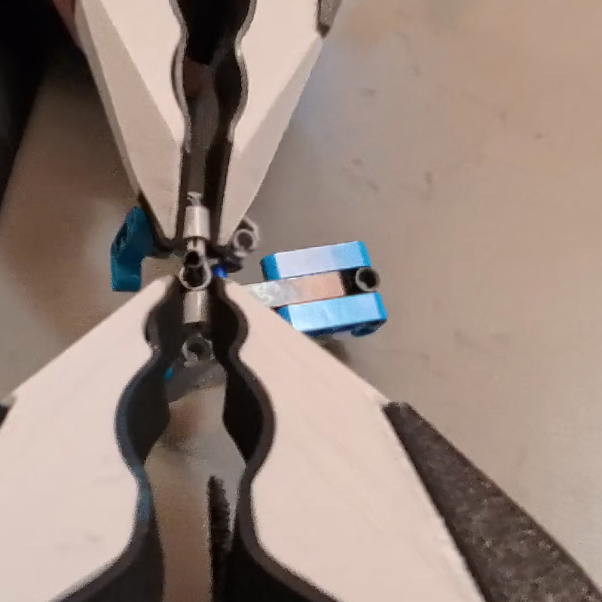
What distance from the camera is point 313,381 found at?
0.100 metres

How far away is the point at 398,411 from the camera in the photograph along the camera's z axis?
3.78 inches

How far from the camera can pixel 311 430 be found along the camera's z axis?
0.294 feet

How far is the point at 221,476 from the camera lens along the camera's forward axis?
17.4 cm

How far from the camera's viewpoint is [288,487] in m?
0.079

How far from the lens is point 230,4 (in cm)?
17.4

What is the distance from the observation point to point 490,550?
74 millimetres

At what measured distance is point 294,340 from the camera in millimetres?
110

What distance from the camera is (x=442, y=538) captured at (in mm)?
75
